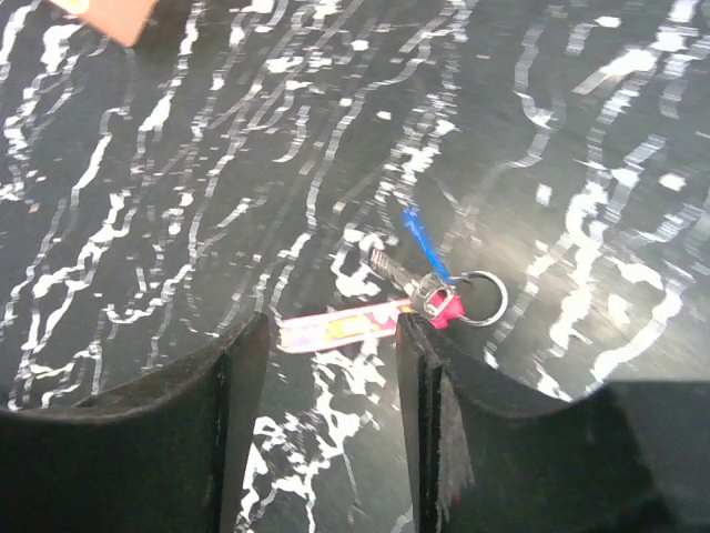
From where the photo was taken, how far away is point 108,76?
32.8 cm

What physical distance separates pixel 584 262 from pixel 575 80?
97 millimetres

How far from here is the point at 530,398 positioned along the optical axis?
7.3cm

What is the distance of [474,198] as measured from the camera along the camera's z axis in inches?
9.53

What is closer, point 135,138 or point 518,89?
point 518,89

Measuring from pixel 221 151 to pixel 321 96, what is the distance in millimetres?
78

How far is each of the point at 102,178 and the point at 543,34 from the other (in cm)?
31.1

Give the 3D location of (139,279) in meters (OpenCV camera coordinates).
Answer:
(-0.155, 0.006, 0.310)

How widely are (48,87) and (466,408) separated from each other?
0.421 meters

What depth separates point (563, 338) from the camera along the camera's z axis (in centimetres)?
22.5

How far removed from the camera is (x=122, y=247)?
31.6 cm

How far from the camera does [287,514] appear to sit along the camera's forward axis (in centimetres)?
26.7

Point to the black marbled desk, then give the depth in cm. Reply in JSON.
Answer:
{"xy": [168, 201], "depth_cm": 30.5}

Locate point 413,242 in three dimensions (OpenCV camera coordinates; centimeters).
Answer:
(3.3, -1.6, 25.1)

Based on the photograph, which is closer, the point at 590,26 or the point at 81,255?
the point at 590,26

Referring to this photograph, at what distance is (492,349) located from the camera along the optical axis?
23.5 cm

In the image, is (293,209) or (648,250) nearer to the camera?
(648,250)

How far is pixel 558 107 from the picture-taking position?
231mm
